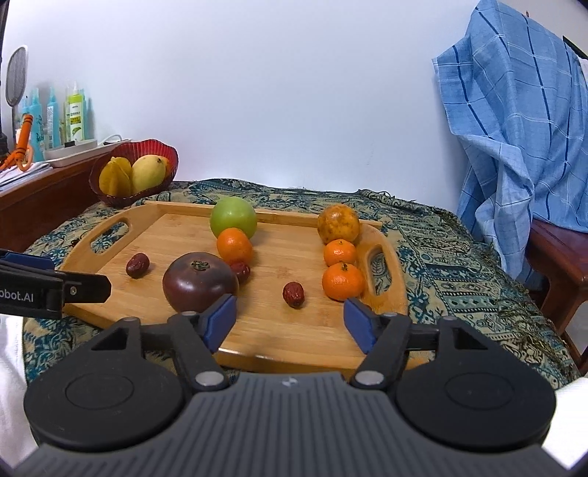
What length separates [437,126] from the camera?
631mm

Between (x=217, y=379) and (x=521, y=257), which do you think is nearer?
(x=217, y=379)

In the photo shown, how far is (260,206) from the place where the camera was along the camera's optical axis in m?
0.497

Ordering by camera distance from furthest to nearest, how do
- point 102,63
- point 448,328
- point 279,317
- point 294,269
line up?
point 102,63 > point 294,269 > point 279,317 > point 448,328

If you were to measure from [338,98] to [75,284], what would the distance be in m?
0.683

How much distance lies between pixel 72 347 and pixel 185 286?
0.450ft

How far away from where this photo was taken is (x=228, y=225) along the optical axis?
313mm

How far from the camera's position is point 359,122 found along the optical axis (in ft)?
2.151

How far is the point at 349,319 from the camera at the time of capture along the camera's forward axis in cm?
12.0

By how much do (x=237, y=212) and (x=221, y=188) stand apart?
0.311 metres

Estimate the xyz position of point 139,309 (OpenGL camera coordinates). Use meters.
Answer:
(-0.145, -0.072, -0.227)

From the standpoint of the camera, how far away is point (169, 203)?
0.420 meters

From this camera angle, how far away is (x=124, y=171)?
0.471m

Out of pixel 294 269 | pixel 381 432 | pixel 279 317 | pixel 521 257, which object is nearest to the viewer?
pixel 381 432

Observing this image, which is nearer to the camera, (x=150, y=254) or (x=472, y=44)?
(x=150, y=254)

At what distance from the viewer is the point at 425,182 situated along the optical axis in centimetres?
70.0

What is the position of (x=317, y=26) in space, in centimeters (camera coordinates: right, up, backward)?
(6.8, 53.6, -55.5)

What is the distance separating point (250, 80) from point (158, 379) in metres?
0.734

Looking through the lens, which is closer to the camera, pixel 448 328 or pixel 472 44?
pixel 448 328

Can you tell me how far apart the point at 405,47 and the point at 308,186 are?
1.574 ft

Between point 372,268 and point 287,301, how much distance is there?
13.2 centimetres

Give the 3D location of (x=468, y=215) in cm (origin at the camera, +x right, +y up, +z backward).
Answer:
(49.4, 5.3, -64.8)

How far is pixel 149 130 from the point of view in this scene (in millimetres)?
709
